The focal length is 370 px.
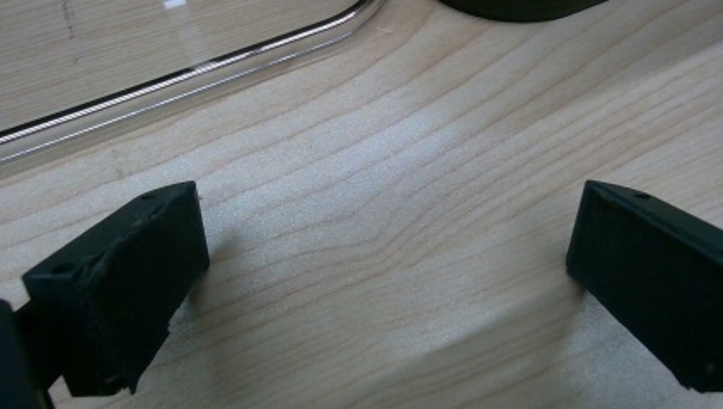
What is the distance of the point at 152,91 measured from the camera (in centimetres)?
10.7

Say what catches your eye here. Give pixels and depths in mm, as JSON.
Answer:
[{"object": "wooden tabletop", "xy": [384, 171], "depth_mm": 106}]

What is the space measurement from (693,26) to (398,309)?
0.476 ft

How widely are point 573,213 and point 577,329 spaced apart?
0.102 ft

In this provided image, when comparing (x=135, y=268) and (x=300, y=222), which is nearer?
(x=135, y=268)

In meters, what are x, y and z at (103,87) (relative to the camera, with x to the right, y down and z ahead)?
(-0.080, -0.036, 0.114)

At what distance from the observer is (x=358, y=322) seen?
0.296ft

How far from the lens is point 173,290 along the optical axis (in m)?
0.071

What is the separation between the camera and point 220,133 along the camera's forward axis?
109 mm

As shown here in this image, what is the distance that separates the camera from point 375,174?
0.105 meters

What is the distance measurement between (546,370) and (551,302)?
16 mm

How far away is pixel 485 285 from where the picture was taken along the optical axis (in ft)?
0.309

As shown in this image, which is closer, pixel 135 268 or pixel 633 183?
pixel 135 268

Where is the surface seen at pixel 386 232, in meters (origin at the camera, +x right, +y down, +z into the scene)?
(0.007, 0.007, 0.099)

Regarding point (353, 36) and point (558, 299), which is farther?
point (353, 36)

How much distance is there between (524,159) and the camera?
0.108 m

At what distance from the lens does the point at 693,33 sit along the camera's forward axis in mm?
129

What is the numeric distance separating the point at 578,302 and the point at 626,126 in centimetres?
5.9
